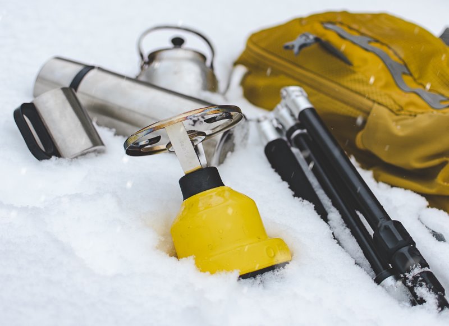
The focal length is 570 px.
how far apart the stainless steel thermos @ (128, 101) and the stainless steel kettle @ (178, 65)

about 13.9 cm

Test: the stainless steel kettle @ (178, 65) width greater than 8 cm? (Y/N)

Y

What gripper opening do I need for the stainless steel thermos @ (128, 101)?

about 7.1 cm

